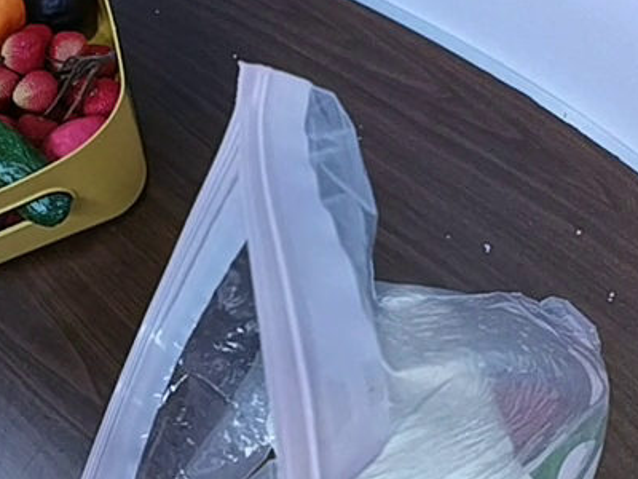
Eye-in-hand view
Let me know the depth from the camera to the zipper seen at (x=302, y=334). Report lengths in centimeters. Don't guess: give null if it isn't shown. 6.5
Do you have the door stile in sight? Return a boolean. false
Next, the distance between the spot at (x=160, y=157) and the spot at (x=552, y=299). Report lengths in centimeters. 33.0
